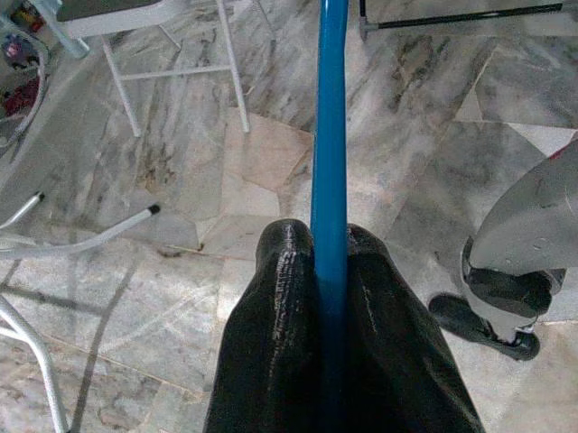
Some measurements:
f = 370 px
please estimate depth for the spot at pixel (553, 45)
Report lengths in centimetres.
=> 90.4 cm.
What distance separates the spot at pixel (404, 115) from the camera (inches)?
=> About 37.1 in.
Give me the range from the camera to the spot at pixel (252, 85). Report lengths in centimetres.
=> Estimated at 115.5 cm.
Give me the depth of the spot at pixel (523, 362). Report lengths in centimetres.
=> 64.3 cm, roughly.
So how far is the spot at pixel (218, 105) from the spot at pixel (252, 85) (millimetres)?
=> Looks like 126 mm.
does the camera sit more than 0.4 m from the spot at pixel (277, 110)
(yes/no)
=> yes
